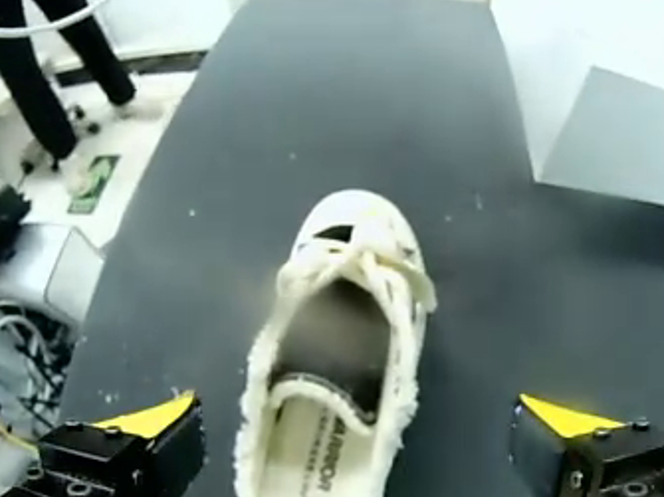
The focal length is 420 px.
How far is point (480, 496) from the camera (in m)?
0.240
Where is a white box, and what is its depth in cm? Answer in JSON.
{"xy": [645, 109], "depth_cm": 27.1}
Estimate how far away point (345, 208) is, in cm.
28.9
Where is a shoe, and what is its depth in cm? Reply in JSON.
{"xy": [332, 373], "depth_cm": 20.8}
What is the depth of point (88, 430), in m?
0.068
